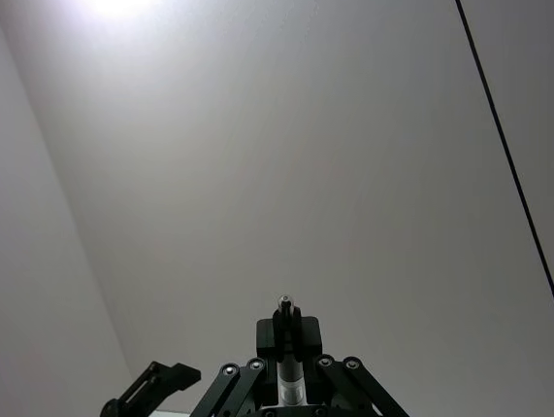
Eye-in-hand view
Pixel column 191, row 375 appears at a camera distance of 255 millimetres.
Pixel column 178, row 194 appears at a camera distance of 733 millimetres.
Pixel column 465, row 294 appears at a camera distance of 501 millimetres.
